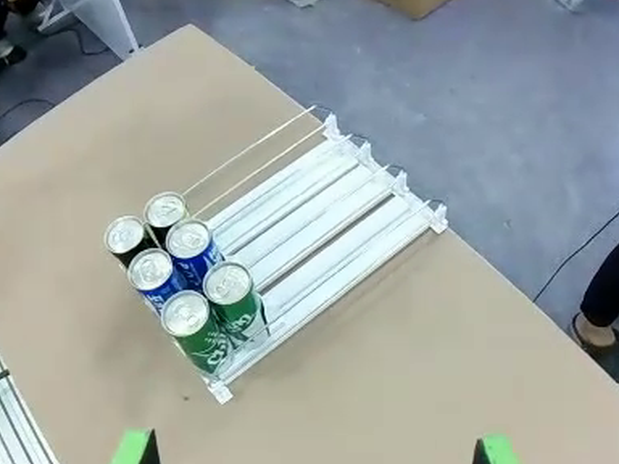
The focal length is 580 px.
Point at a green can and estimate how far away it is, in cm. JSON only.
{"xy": [189, 321], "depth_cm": 58.9}
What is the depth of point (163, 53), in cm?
101.1
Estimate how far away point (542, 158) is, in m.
1.898
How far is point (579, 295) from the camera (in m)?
1.652
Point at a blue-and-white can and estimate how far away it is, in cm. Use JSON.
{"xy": [194, 248], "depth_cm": 62.8}
